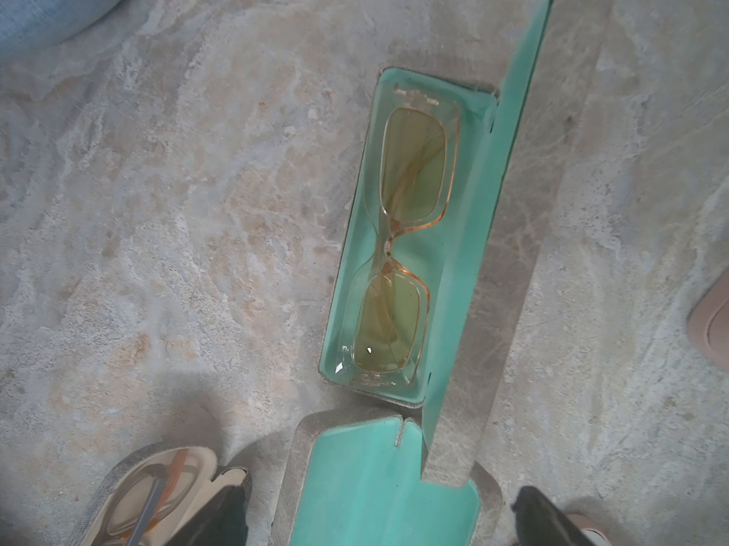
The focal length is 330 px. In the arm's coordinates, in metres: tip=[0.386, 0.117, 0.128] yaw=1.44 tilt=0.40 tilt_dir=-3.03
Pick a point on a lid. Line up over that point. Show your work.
Lid: pixel (376, 528)
Spot straight below the gripper: (398, 388)
Gap right in the image: about -0.014 m
Gap up in the image: about -0.092 m
Image right, in the arm's axes = (cos(yaw), sin(yaw)) = (cos(1.44), sin(1.44)) = (0.130, 0.991)
Image up, in the arm's axes = (-sin(yaw), cos(yaw)) = (-0.991, 0.130)
Move = gap right * image right + gap up * image up = -0.014 * (0.130, 0.991) + (-0.092) * (-0.991, 0.130) = (0.089, -0.026) m
Target = tip + move = (0.386, 0.117) + (0.089, -0.026) = (0.475, 0.091) m
Length of the move = sqrt(0.089^2 + (-0.026)^2) = 0.093 m
Lined up before the move (within 0.02 m)? 0.093 >= 0.02, so no
